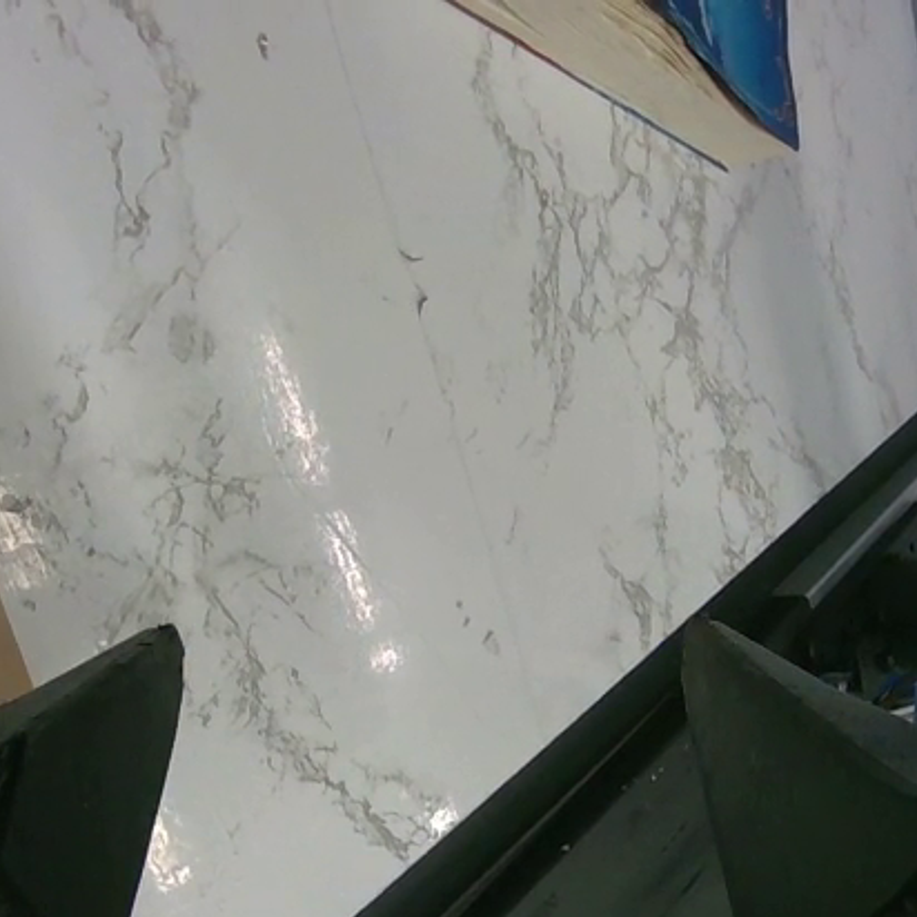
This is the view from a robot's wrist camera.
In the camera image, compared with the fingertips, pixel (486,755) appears lower.
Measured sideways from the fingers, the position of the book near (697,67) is 0.098 m right.
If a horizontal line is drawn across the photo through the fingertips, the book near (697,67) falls above it.
